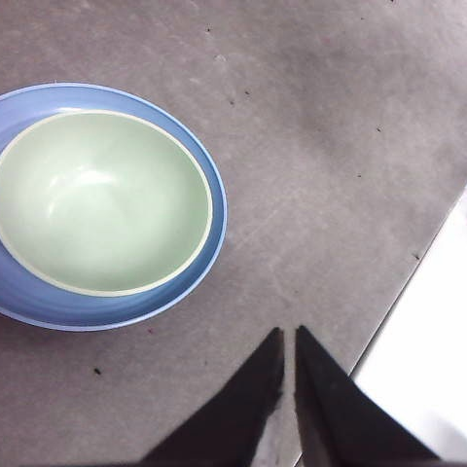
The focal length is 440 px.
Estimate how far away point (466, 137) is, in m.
0.595
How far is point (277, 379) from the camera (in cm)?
9.8
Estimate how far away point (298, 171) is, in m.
0.448
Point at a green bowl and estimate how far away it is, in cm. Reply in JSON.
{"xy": [100, 199], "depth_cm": 34.1}
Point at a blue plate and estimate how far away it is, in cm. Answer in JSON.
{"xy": [5, 286], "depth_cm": 26.9}
